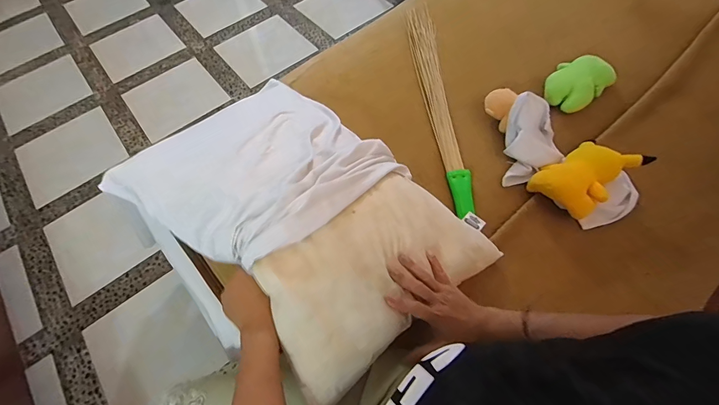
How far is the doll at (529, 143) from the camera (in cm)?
78.2
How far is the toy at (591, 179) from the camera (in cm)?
71.4
